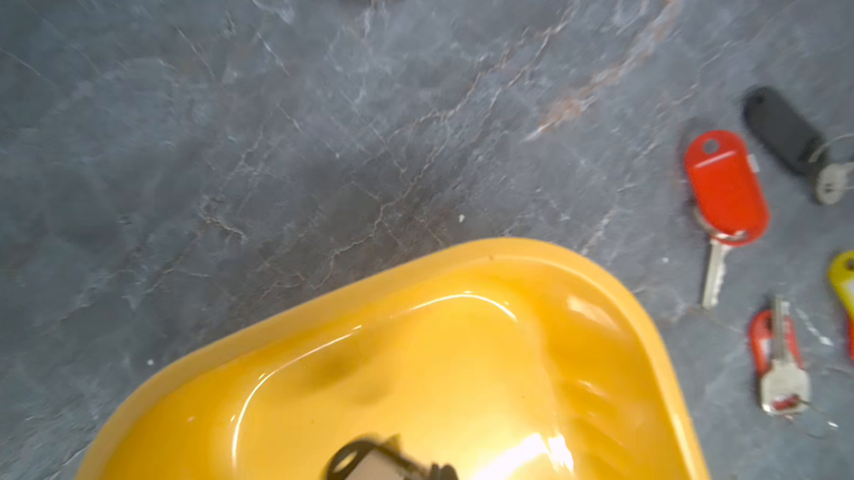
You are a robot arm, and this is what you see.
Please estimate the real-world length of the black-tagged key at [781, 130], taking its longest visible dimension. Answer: ~5 cm
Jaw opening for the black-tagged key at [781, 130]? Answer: ~2 cm
